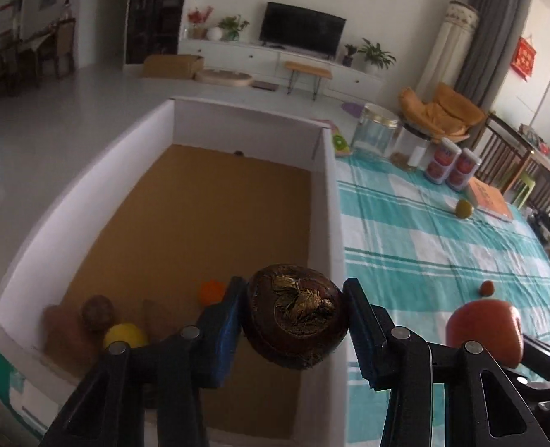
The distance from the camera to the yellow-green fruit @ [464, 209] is 19.1 inches.
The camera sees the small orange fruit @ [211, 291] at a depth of 10.2 inches.
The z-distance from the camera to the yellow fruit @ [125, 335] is 7.4 inches.
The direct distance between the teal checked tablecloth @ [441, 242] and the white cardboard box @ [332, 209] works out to 12.3 inches.
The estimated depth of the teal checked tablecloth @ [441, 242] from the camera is 16.9 inches.
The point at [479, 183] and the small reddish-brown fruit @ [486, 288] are 18.4 inches apart.
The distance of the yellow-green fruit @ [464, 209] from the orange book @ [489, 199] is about 9.0 inches.
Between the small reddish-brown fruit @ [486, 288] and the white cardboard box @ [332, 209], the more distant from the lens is the small reddish-brown fruit.
